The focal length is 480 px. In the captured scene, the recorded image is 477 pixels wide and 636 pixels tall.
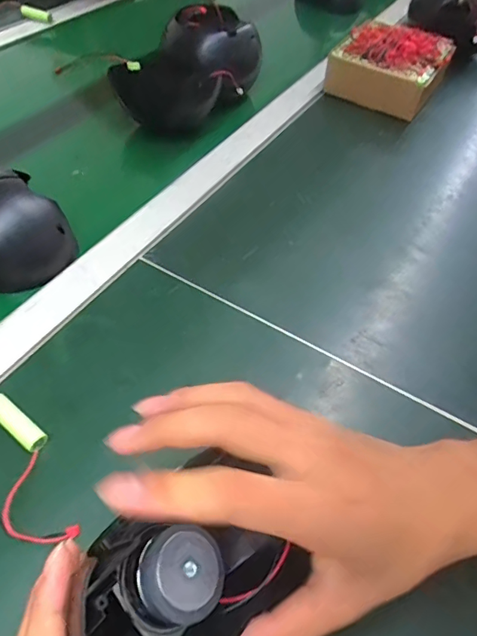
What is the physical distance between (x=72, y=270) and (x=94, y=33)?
0.762 meters

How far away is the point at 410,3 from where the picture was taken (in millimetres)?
857

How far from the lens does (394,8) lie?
3.073 ft

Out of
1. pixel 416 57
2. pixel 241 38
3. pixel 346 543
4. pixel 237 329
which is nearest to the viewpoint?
pixel 346 543

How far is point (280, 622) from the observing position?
0.727 ft

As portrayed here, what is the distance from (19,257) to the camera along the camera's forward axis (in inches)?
16.49

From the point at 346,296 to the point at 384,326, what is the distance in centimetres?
4.4

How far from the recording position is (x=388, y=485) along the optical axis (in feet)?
0.710

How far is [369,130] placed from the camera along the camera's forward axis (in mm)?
650

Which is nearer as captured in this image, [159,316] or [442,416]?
[442,416]

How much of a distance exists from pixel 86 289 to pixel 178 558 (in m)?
0.259

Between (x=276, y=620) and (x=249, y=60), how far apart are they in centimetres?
61.1

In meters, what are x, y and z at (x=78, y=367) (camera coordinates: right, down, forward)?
(-0.124, 0.039, 0.370)

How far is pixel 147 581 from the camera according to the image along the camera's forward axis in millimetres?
226

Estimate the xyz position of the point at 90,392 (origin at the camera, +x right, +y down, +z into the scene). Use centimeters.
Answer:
(-11.1, 5.6, 35.9)

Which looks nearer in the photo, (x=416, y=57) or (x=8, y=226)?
(x=8, y=226)

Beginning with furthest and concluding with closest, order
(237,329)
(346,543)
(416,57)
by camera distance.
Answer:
(416,57) → (237,329) → (346,543)

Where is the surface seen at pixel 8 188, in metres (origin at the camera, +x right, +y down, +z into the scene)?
(-0.201, -0.113, 0.418)

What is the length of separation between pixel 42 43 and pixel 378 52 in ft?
1.790

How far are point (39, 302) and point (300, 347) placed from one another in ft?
0.743

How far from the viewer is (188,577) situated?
0.771 feet

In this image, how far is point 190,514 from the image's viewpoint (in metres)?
0.184

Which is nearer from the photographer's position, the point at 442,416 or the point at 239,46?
the point at 442,416
